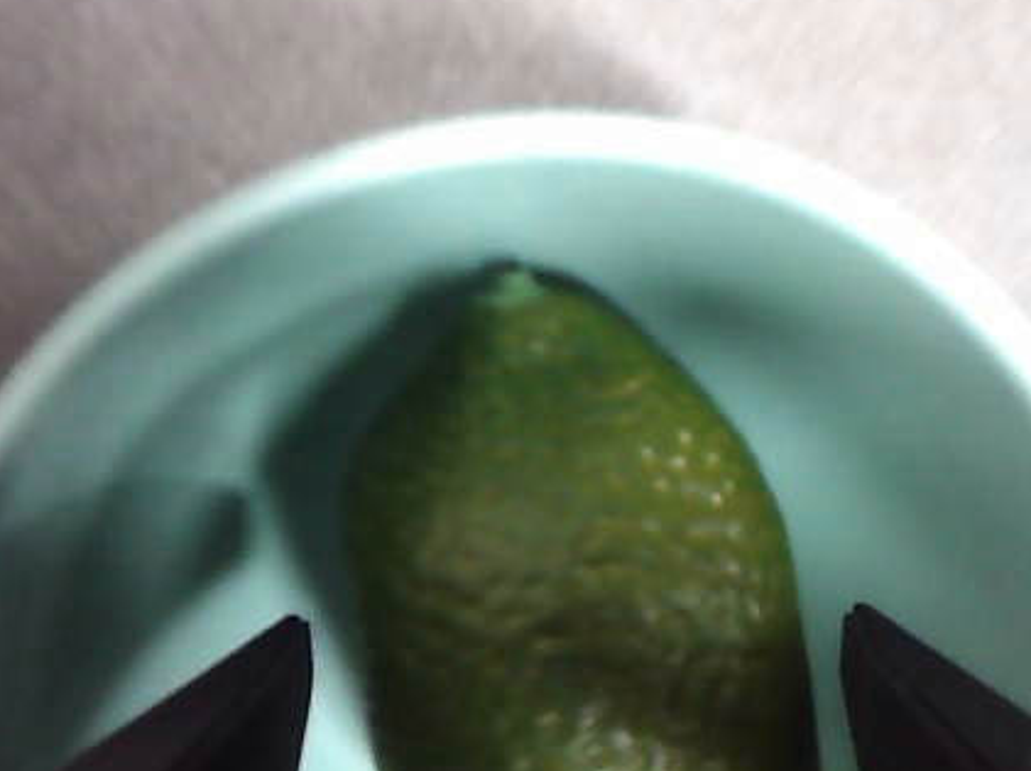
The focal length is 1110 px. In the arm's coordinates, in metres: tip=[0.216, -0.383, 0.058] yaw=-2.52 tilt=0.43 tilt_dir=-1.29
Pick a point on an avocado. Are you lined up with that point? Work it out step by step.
Avocado: pixel (591, 618)
Going straight down, the gripper lands at: (590, 643)
Gap right in the picture ≈ -0.002 m
Gap up in the picture ≈ 0.005 m
Picture right, in the arm's axes = (cos(yaw), sin(yaw)) = (cos(-2.52), sin(-2.52)) = (-0.813, -0.582)
Picture up, in the arm's axes = (-sin(yaw), cos(yaw)) = (0.582, -0.813)
Move = gap right * picture right + gap up * picture up = -0.002 * (-0.813, -0.582) + 0.005 * (0.582, -0.813) = (0.005, -0.003) m
Target = tip + move = (0.216, -0.383) + (0.005, -0.003) = (0.221, -0.386) m
Distance to move = sqrt(0.005^2 + (-0.003)^2) = 0.006 m
Lined up (within 0.02 m)? 0.006 < 0.02, so yes
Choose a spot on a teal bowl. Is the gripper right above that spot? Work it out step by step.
Teal bowl: pixel (77, 341)
Going straight down, the gripper lands at: (590, 643)
Gap right in the picture ≈ -0.048 m
Gap up in the picture ≈ 0.032 m
Picture right, in the arm's axes = (cos(yaw), sin(yaw)) = (cos(-2.52), sin(-2.52)) = (-0.813, -0.582)
Picture up, in the arm's axes = (-sin(yaw), cos(yaw)) = (0.582, -0.813)
Move = gap right * picture right + gap up * picture up = -0.048 * (-0.813, -0.582) + 0.032 * (0.582, -0.813) = (0.058, 0.002) m
Target = tip + move = (0.216, -0.383) + (0.058, 0.002) = (0.274, -0.381) m
Distance to move = sqrt(0.058^2 + 0.002^2) = 0.058 m
Lined up (within 0.02 m)? 0.058 >= 0.02, so no
